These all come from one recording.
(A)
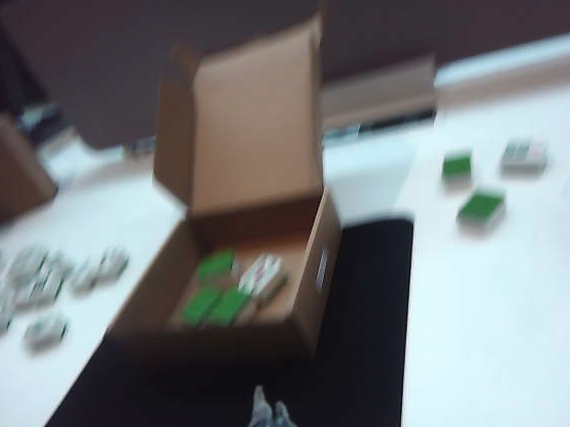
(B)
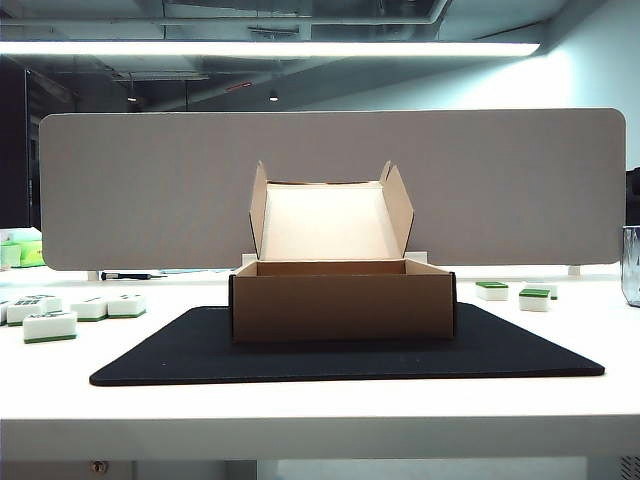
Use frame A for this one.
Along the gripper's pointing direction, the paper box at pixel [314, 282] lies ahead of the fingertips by 11.3 inches.
